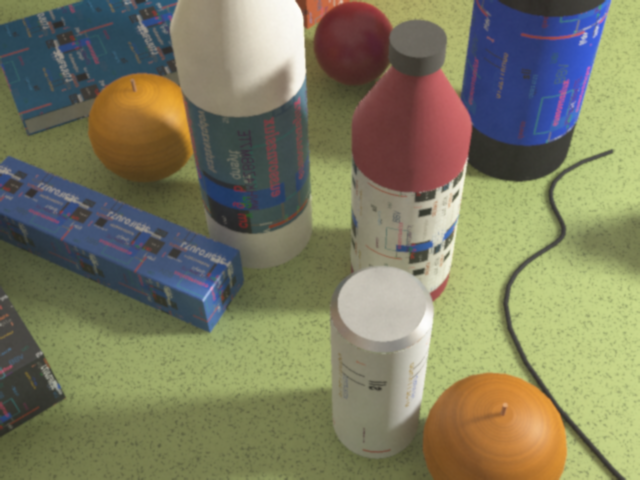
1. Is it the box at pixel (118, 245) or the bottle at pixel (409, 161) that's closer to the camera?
bottle
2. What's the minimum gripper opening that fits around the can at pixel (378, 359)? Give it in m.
0.051
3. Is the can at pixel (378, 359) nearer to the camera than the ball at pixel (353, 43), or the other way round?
can
